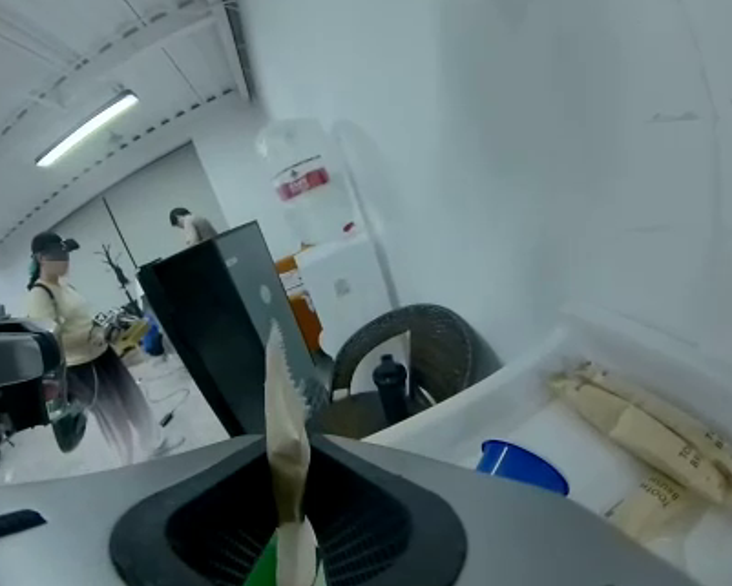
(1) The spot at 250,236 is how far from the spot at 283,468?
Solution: 42.9 inches
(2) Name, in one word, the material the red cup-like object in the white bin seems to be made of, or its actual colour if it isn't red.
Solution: Blue
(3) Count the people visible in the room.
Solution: There are two people visible.
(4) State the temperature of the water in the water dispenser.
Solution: I can't tell the water's temperature from the photo.
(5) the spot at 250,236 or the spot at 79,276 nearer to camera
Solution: the spot at 250,236
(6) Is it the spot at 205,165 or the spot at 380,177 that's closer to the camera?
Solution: the spot at 380,177
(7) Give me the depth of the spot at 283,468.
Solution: 3.1 inches
